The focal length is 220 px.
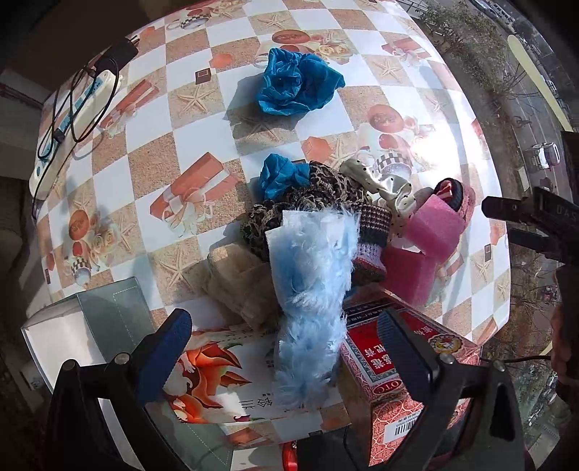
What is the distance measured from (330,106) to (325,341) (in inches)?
9.18

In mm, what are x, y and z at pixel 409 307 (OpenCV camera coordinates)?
(106, 51, 163)

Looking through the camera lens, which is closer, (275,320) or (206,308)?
(275,320)

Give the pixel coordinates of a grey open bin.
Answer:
(91,326)

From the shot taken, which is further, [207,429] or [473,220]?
[473,220]

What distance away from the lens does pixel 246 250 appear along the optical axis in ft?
0.596

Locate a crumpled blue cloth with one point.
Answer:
[297,87]

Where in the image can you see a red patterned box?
[398,373]

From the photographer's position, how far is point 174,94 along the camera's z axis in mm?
199

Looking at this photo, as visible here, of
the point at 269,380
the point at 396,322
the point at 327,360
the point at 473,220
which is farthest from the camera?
the point at 473,220

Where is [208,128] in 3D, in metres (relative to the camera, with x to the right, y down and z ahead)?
(-0.081, -0.128, 0.206)

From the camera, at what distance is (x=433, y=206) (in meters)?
0.166

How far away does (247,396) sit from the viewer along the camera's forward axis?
0.160 meters

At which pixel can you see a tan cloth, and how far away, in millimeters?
(239, 279), 165 millimeters

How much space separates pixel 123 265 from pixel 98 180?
0.117 m

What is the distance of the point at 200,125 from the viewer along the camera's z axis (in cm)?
20.5

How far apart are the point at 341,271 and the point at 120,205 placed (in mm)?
247

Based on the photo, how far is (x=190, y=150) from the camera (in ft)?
0.679

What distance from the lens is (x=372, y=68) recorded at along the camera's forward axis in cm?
20.8

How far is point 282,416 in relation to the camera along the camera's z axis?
166 mm

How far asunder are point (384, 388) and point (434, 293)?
200 millimetres

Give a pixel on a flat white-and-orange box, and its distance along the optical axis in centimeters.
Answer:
(214, 377), 15.9 centimeters
